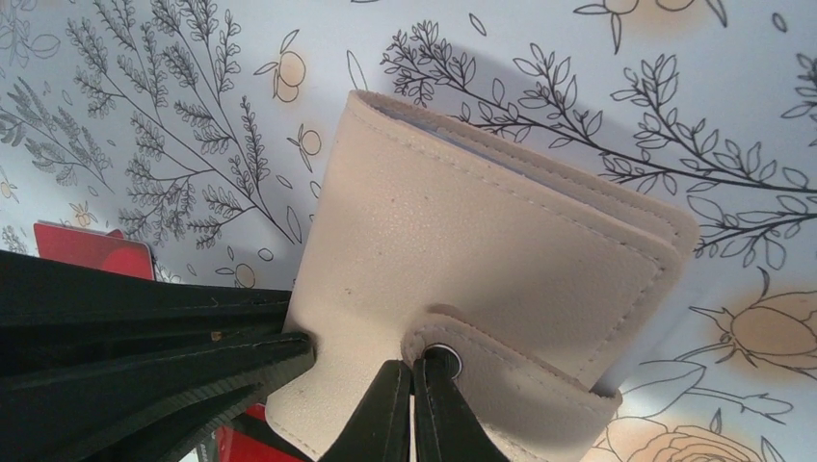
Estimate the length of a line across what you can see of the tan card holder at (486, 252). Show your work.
Actual span ≈ 7.2 cm
Opposite edges: (302, 261), (610, 363)
Span in the image = sqrt((610 - 302)^2 + (363 - 261)^2) = 324 px
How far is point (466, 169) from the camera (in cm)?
7.8
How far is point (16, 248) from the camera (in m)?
0.21
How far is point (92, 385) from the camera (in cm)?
8.1
